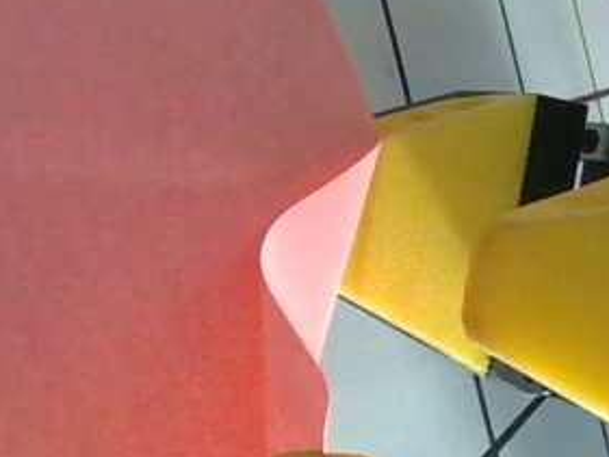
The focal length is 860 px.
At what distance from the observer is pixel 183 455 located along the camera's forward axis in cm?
14.4

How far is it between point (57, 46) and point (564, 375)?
99mm

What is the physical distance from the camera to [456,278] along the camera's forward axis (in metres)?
0.167

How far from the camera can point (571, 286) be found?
0.099 metres

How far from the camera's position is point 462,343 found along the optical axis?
171 millimetres

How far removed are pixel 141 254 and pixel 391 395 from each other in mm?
114

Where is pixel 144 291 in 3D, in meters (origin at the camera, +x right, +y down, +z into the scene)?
(-0.027, 0.010, 0.145)

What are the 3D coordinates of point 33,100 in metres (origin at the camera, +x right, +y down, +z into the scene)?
(-0.045, -0.021, 0.142)

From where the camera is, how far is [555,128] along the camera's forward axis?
17.4 cm

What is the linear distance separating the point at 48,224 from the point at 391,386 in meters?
0.127

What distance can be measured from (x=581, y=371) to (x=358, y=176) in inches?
2.44

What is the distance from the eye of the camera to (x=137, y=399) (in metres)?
0.142

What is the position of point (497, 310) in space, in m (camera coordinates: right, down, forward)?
(0.023, 0.010, 0.102)

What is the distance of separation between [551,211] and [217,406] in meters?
0.071

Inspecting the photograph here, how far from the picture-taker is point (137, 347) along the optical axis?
0.471 feet

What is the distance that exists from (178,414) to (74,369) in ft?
0.063

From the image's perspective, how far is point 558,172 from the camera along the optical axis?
0.579ft

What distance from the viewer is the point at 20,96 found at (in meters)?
0.141
